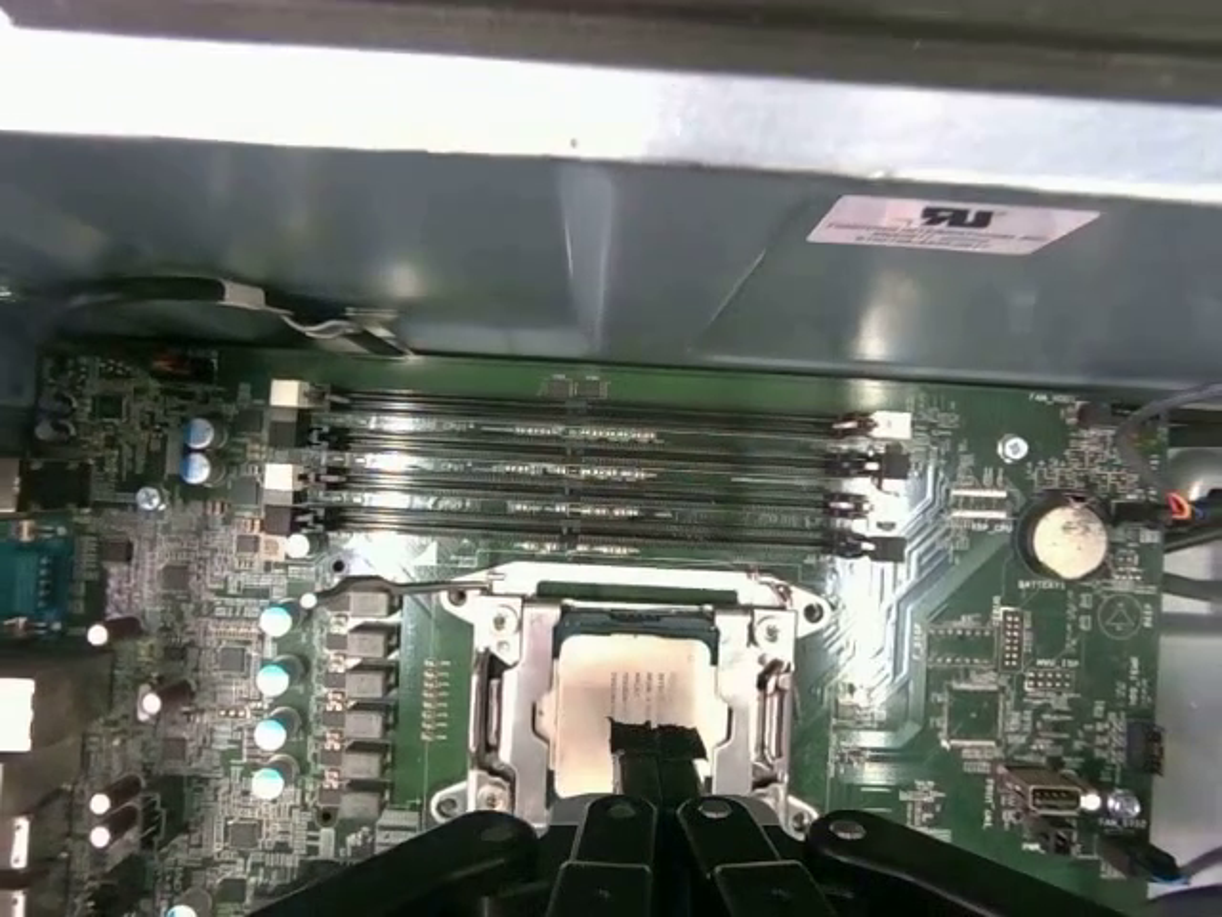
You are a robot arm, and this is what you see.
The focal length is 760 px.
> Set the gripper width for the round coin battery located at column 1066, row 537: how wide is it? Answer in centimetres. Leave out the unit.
2.4
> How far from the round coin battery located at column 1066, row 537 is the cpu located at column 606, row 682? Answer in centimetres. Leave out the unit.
12.8
